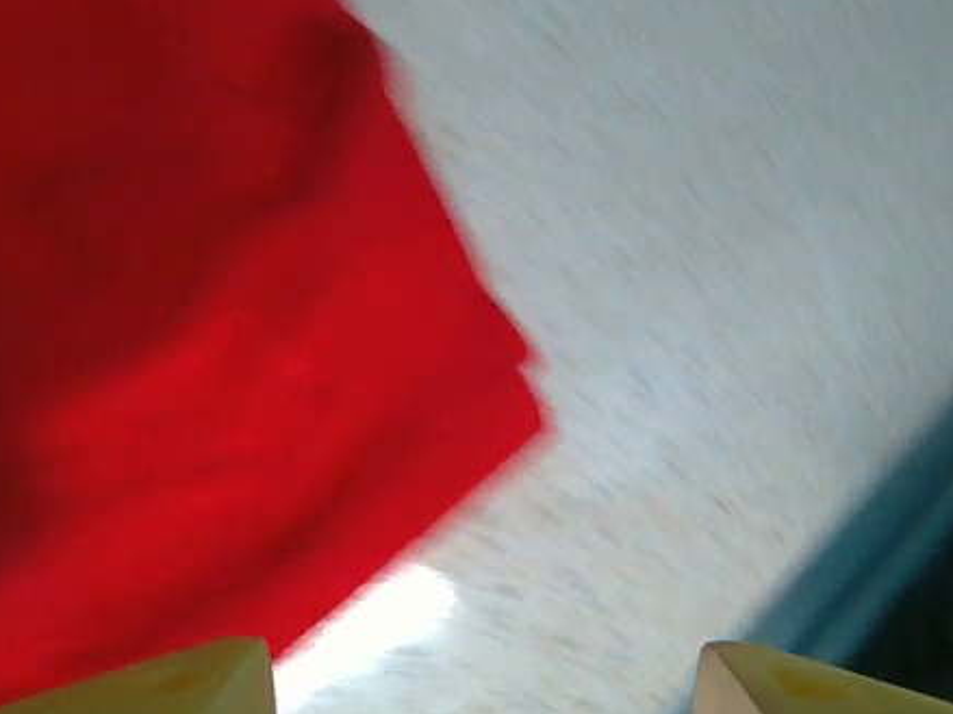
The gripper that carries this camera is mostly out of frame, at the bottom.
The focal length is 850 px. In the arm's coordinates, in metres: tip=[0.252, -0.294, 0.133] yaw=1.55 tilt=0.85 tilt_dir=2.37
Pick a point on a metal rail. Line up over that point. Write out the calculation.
Metal rail: pixel (906, 550)
Going straight down, the gripper lands at: (162, 574)
Error right in the picture: about 0.330 m
Error up in the picture: about -0.013 m (as if seen from straight overhead; perspective puts the point's pixel above the landing spot)
Picture right, in the arm's axes = (cos(yaw), sin(yaw)) = (cos(1.55), sin(1.55)) = (0.021, 1.000)
Picture up, in the arm's axes = (-sin(yaw), cos(yaw)) = (-1.000, 0.021)
Move = error right * picture right + error up * picture up = 0.330 * (0.021, 1.000) + (-0.013) * (-1.000, 0.021) = (0.020, 0.330) m
New position = tip + move = (0.252, -0.294) + (0.020, 0.330) = (0.272, 0.036) m
Length of the move = sqrt(0.020^2 + 0.330^2) = 0.331 m
Lined up before moving (within 0.02 m)? 0.331 >= 0.02, so no
